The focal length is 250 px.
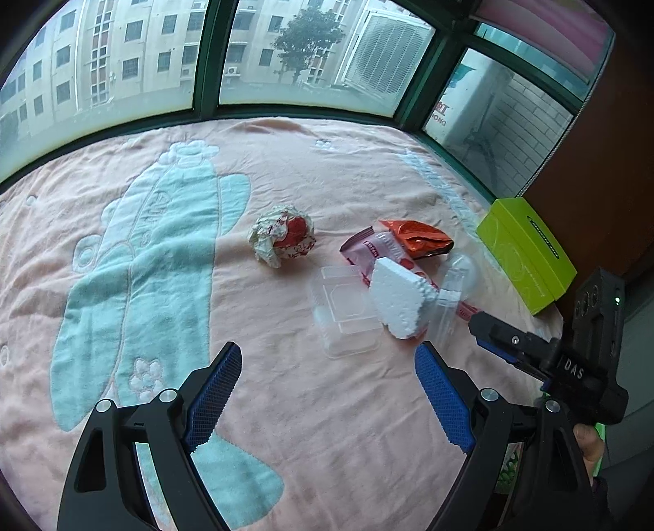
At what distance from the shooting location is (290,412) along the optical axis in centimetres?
17.4

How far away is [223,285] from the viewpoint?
0.221 meters

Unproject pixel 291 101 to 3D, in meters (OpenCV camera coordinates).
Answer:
(-0.087, -0.440, 0.510)

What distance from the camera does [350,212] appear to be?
33.3 cm

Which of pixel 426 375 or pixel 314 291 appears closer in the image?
pixel 426 375

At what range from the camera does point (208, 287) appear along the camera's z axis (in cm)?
21.5

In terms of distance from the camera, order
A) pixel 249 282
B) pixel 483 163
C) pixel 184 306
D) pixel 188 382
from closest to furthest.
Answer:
pixel 188 382, pixel 184 306, pixel 249 282, pixel 483 163

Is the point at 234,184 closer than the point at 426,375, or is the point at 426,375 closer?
the point at 426,375

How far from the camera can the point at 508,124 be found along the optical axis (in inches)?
31.15

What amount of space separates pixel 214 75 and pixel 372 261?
47.6cm

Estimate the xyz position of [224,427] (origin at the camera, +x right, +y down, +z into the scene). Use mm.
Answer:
(-76, 112, 153)

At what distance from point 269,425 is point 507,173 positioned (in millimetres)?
1327

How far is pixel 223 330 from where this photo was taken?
0.647ft

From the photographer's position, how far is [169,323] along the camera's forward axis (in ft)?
0.602

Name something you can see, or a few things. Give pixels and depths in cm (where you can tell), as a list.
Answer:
- white foam chunk [403, 298]: 20.6 cm
- pink wrapper [378, 249]: 27.8 cm
- pink blanket [327, 409]: 18.4 cm
- orange foil wrapper [417, 239]: 28.7 cm
- green-framed window [213, 61]
- lime green box [527, 253]: 32.9 cm

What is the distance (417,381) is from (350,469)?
106 millimetres

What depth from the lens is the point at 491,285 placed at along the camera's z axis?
0.343m

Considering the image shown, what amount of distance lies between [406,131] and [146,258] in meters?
0.823
